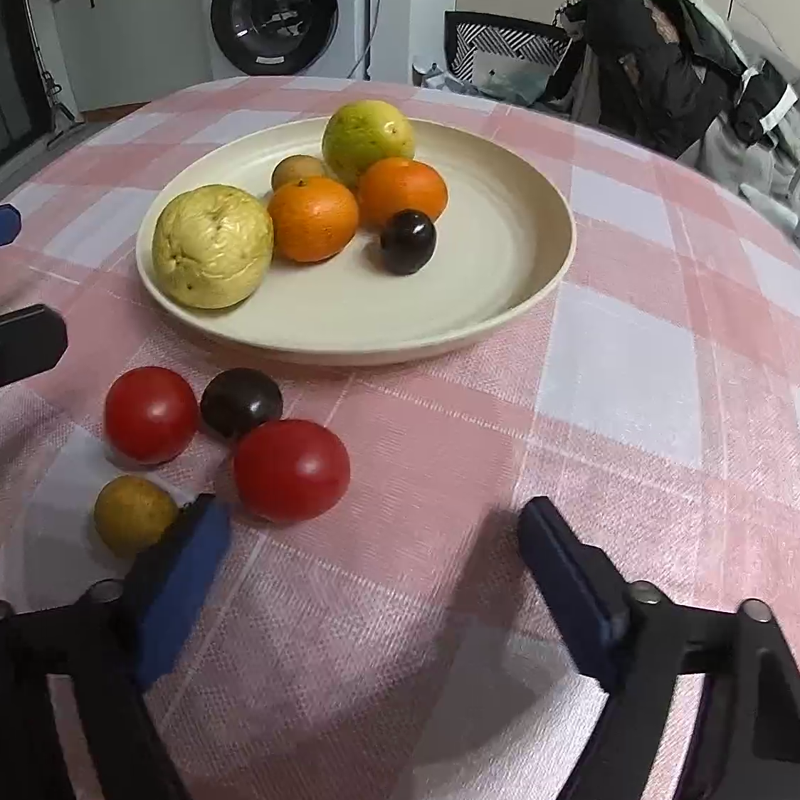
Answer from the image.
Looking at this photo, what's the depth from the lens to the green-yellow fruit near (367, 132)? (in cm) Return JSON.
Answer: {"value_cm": 18.7}
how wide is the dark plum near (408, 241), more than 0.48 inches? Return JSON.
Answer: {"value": true}
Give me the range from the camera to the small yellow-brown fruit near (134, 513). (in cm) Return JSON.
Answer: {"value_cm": 10.1}
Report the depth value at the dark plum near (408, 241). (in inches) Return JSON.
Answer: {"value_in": 6.7}
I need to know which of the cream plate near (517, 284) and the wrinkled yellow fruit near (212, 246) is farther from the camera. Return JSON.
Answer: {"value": "cream plate"}
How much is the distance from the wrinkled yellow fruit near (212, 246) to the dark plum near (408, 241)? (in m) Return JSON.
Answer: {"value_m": 0.078}
